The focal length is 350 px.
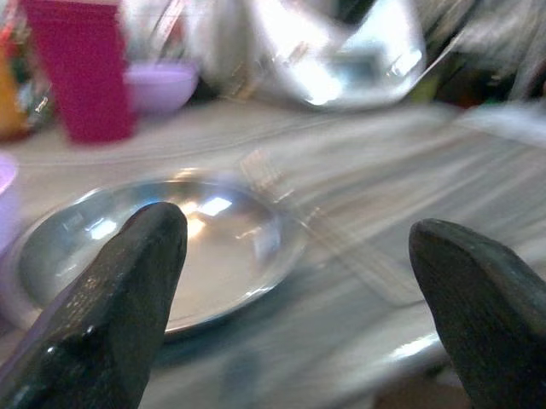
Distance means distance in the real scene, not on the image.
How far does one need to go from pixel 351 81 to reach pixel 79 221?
47.2 cm

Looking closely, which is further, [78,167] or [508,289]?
[78,167]

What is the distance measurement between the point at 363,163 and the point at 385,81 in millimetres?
275

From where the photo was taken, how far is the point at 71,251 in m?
0.208

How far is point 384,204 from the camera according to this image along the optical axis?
0.982 feet

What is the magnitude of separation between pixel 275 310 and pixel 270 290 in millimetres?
13

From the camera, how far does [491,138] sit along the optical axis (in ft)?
1.546

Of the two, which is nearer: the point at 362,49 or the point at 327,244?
the point at 327,244

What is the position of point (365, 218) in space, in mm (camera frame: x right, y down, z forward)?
(71, 11, 279)

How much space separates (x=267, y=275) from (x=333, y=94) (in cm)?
42.0

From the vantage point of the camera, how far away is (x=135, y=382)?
0.068m

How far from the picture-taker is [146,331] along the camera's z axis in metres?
0.071

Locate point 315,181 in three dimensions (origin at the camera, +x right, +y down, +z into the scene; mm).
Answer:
(36, -22, 334)

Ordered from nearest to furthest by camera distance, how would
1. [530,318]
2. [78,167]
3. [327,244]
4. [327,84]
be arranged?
[530,318] < [327,244] < [78,167] < [327,84]

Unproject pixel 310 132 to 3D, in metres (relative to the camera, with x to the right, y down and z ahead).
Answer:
(0.045, -0.099, 0.474)

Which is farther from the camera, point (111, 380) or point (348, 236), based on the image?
point (348, 236)

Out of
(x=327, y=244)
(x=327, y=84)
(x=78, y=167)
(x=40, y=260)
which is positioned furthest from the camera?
(x=327, y=84)

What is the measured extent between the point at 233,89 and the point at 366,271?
551mm

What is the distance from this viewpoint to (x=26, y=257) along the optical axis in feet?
0.607

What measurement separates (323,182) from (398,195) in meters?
0.070

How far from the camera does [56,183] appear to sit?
1.048 feet

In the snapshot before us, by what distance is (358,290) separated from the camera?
8.18 inches

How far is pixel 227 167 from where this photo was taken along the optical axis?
360 millimetres
